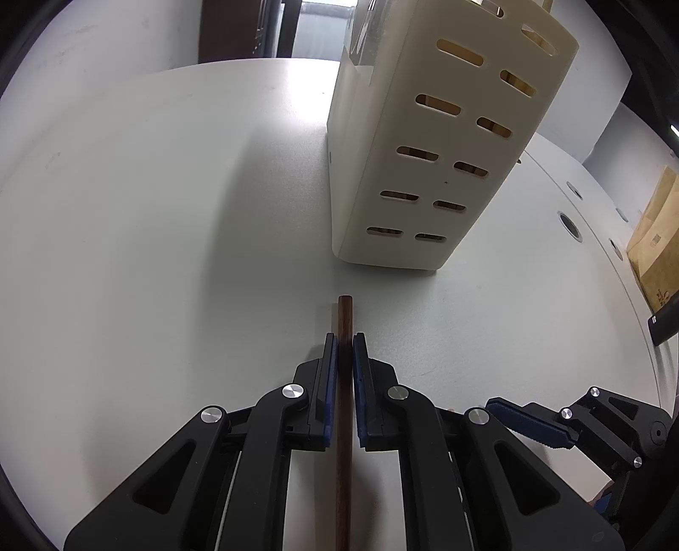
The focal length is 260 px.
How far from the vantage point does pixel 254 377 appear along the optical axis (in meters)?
0.114

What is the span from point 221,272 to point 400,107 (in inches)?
5.03

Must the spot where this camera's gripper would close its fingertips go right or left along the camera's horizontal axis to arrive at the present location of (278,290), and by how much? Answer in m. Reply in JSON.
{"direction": "left", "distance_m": 0.037}

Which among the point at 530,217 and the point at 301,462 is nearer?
the point at 301,462

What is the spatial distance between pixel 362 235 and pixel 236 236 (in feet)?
0.270

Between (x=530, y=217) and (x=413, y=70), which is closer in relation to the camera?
(x=413, y=70)

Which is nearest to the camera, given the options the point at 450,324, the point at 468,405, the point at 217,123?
the point at 468,405

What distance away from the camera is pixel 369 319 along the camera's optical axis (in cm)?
14.5

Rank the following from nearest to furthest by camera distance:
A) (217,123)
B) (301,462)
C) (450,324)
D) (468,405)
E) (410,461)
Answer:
(410,461) < (301,462) < (468,405) < (450,324) < (217,123)

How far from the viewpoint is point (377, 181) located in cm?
11.4

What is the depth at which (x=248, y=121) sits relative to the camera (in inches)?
10.08

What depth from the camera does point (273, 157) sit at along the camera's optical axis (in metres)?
0.217

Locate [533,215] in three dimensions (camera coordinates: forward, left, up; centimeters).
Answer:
(27.8, -25.8, 8.8)

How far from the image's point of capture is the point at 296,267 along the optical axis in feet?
0.508

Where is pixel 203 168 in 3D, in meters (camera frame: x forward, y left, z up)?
(0.193, 0.126, 0.099)

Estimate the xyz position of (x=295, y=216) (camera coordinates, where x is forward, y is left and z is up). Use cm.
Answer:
(17.9, 3.4, 4.4)

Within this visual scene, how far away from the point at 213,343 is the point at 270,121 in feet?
0.879

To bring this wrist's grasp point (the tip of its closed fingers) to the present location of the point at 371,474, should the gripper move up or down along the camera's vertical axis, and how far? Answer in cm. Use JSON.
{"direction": "down", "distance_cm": 5.8}

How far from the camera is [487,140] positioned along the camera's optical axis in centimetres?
8.8

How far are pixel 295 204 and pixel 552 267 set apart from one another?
0.903 feet

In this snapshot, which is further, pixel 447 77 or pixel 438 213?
pixel 438 213

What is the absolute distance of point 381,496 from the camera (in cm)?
9.1

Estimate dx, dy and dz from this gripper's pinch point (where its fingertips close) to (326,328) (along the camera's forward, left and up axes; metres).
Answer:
(0.006, 0.009, 0.008)

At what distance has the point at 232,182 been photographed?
0.617ft

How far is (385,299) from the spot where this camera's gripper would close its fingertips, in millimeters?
42

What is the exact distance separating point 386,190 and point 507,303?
0.138 meters

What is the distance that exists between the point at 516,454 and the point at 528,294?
187 millimetres
